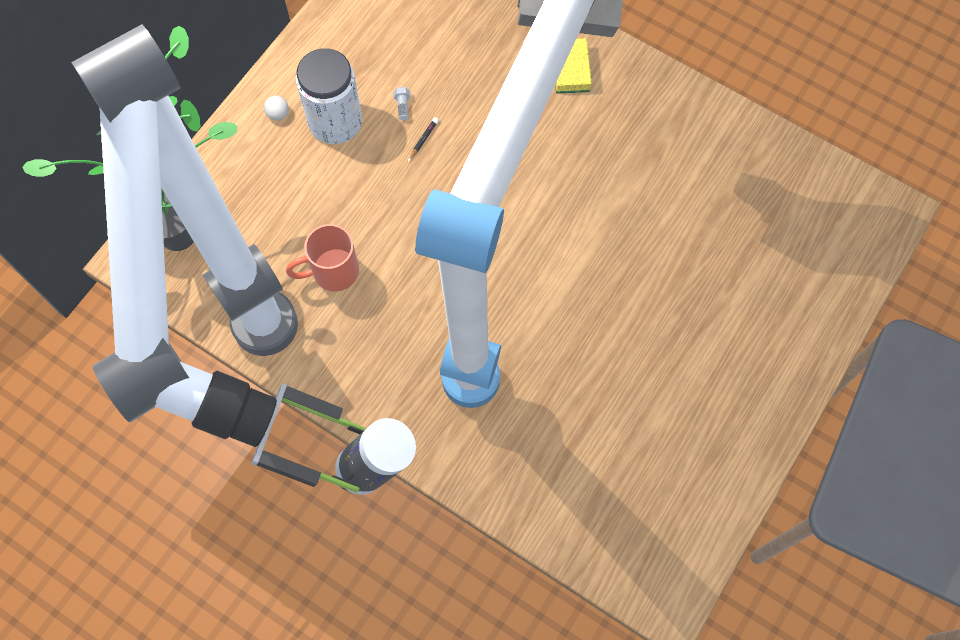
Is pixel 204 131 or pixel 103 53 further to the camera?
pixel 204 131

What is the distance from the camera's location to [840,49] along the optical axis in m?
2.73

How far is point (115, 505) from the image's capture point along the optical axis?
234.0 cm

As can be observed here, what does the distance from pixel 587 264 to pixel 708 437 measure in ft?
1.07

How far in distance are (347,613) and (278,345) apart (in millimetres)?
822

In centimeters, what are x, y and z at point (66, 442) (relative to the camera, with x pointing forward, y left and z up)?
(238.5, 88.7, -26.3)

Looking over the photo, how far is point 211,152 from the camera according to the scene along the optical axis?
181.0cm

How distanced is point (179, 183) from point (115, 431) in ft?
4.11

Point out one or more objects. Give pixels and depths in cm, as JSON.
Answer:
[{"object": "ball", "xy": [276, 107], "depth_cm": 179.7}, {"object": "bottle", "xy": [376, 455], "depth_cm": 124.2}]

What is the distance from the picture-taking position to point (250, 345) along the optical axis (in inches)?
65.39

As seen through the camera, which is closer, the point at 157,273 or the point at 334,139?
the point at 157,273

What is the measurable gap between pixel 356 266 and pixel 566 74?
47.9 cm

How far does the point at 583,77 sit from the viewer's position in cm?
183.0

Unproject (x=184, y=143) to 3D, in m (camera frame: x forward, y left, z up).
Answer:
(1.255, 0.333, 0.199)

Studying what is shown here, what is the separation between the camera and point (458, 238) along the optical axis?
1.07 metres

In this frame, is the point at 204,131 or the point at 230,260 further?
the point at 204,131

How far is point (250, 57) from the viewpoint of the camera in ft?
8.45

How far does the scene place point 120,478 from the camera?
7.741 feet
